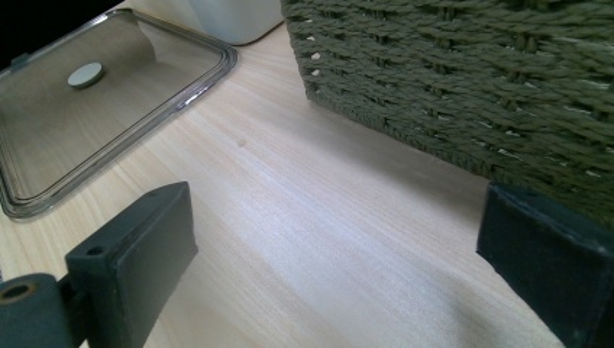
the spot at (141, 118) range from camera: 24.7 centimetres
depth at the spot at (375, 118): 17.0 centimetres
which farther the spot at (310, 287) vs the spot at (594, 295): the spot at (310, 287)
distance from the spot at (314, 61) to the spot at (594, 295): 15.3 centimetres
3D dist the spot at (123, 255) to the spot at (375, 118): 13.9 centimetres
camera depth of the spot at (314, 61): 17.6 centimetres
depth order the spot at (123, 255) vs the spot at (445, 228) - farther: the spot at (445, 228)
